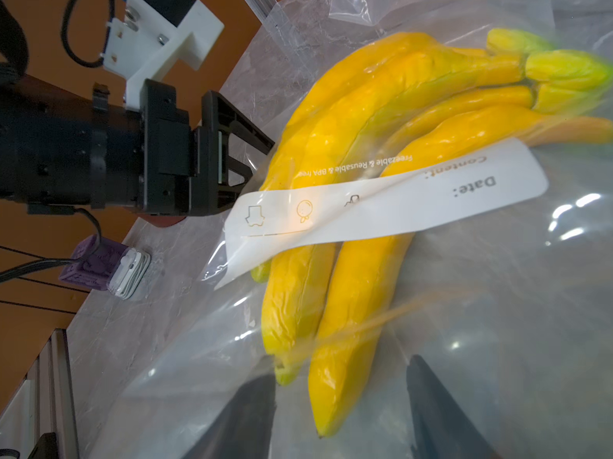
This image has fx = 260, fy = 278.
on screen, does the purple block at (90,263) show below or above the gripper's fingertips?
above
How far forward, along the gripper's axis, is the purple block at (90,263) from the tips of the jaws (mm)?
236 mm
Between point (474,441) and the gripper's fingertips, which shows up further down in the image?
point (474,441)
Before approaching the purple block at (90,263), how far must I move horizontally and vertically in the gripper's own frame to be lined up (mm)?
354 mm to the left, then 125 mm down
